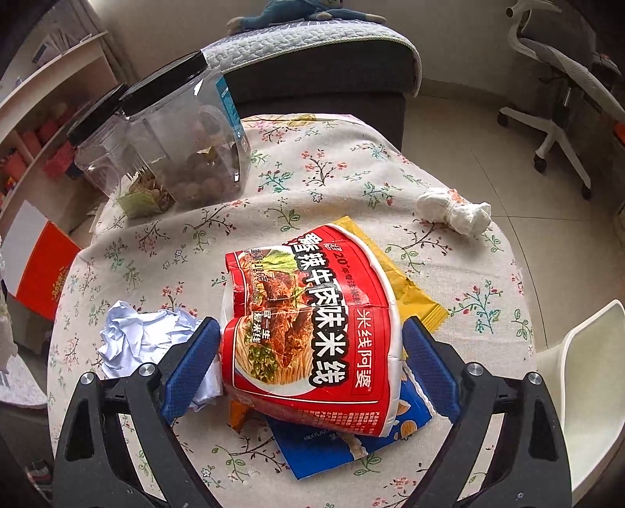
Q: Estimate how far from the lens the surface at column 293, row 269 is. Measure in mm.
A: Close to 127 millimeters.
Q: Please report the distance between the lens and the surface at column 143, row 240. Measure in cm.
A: It's roughly 23.0 centimeters from the lens.
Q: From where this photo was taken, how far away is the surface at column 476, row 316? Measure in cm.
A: Estimated at 15.5 centimeters.
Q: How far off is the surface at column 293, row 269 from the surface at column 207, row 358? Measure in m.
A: Roughly 0.063 meters in a straight line.
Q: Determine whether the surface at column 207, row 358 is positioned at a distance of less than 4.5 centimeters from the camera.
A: No.
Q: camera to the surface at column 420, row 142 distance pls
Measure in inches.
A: The camera is 26.4 inches from the surface at column 420, row 142.
